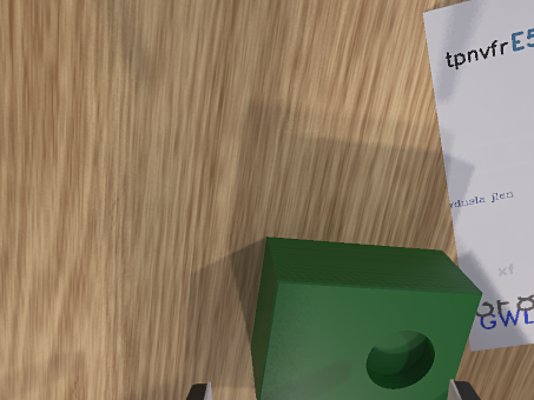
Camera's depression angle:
69 deg
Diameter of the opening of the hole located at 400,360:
0.023m
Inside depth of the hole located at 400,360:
0.007m
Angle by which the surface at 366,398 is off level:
0 deg
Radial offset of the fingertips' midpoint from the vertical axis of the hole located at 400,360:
0.030m
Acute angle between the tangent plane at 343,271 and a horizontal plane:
90 deg
